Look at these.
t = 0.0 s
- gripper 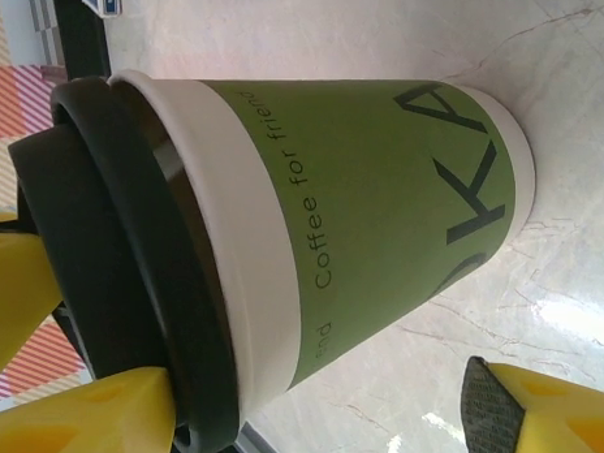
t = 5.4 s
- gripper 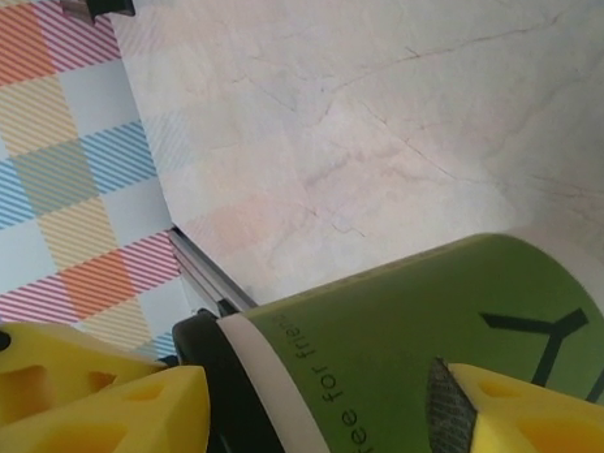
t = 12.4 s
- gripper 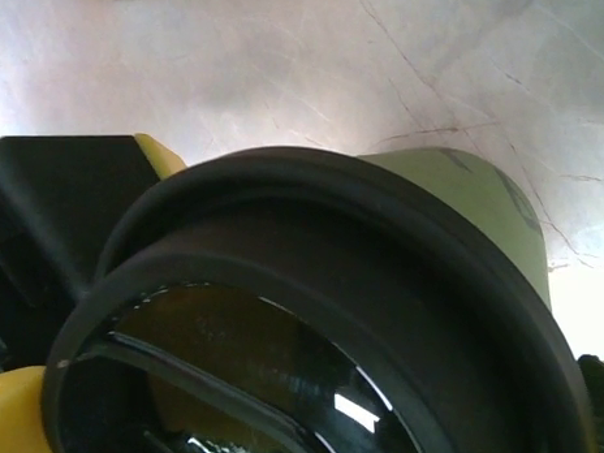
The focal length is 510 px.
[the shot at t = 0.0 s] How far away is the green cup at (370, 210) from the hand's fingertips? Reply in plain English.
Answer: 38 mm, roughly.
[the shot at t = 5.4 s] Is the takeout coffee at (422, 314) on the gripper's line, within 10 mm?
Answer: nope
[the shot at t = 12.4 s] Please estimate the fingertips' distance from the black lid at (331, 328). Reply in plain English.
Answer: I estimate 39 mm.
